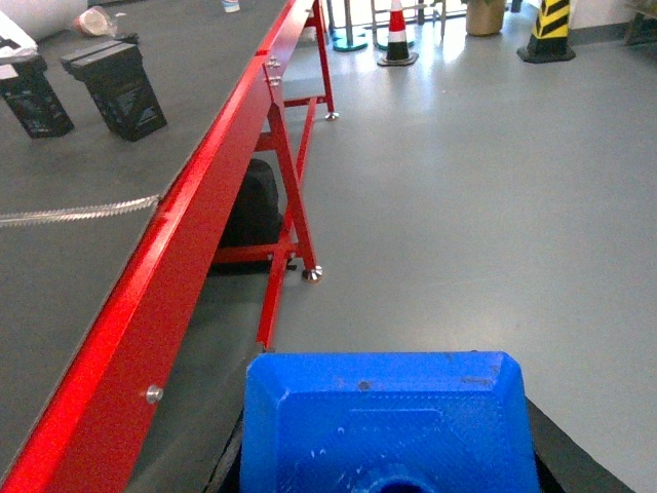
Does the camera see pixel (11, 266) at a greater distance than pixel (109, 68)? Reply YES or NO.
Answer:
NO
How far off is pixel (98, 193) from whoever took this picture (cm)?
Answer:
Around 58.6 centimetres
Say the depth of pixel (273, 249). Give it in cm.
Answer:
Around 154.3 centimetres
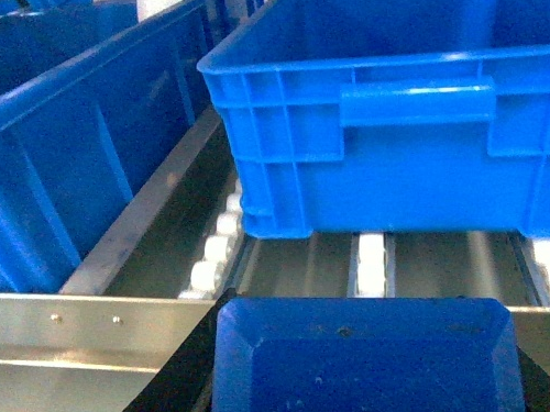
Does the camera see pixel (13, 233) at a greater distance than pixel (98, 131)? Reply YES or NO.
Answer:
NO
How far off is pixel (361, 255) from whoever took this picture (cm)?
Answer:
Around 38.1 centimetres
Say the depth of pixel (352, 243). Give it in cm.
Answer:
Around 40.0 centimetres
